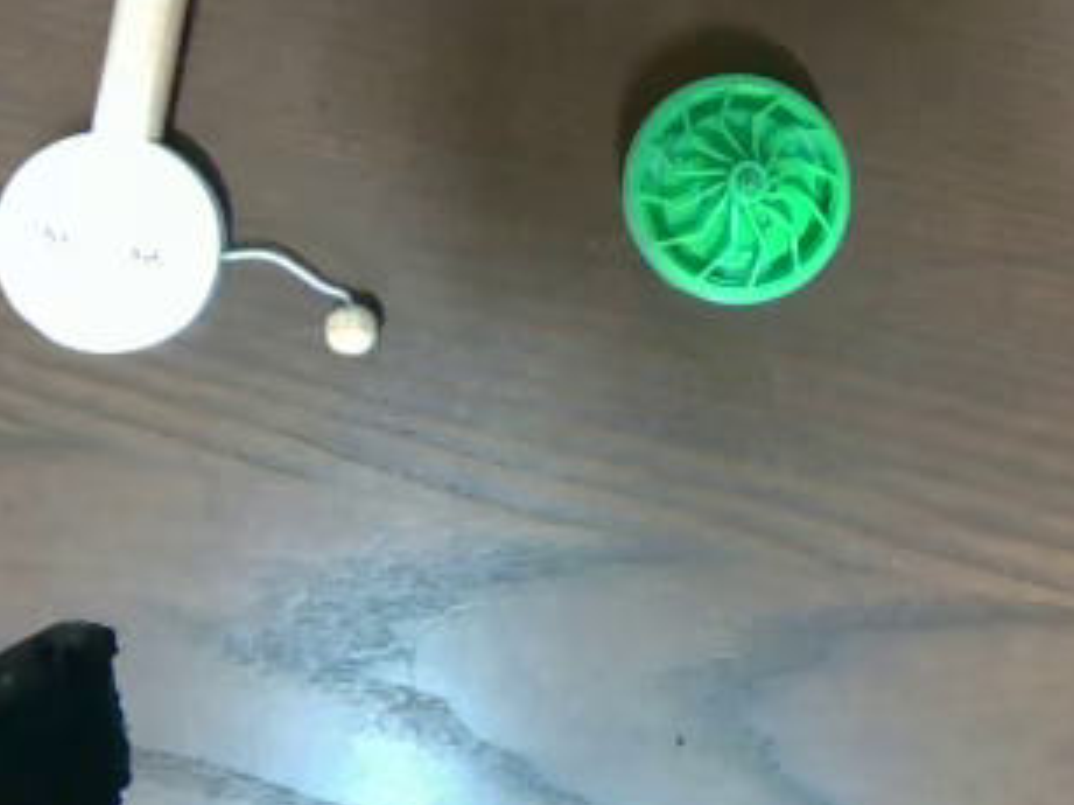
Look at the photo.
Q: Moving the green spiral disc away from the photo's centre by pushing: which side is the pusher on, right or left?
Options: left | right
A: left
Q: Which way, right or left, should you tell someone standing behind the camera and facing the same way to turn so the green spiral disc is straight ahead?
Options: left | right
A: right
